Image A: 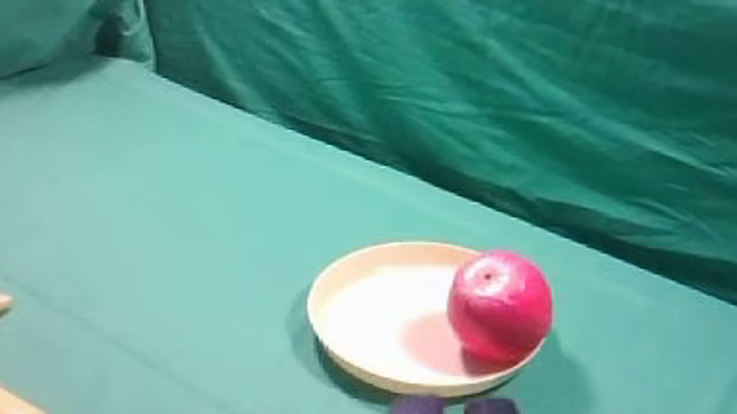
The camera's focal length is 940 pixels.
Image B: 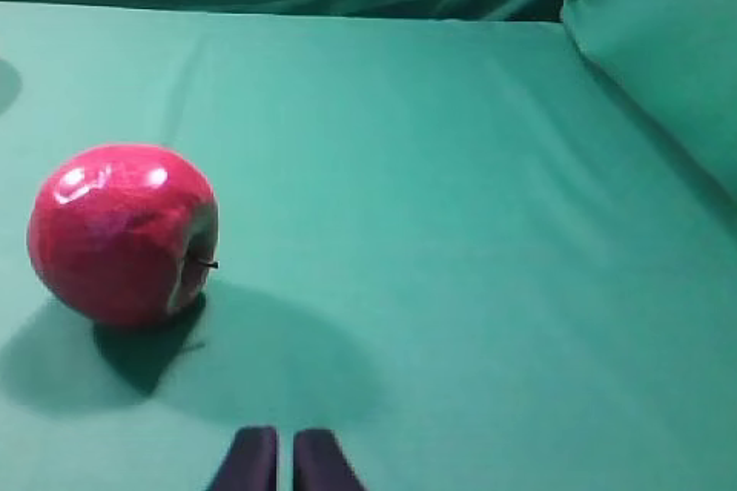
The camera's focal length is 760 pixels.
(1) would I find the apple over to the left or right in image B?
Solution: left
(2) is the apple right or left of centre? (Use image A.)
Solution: right
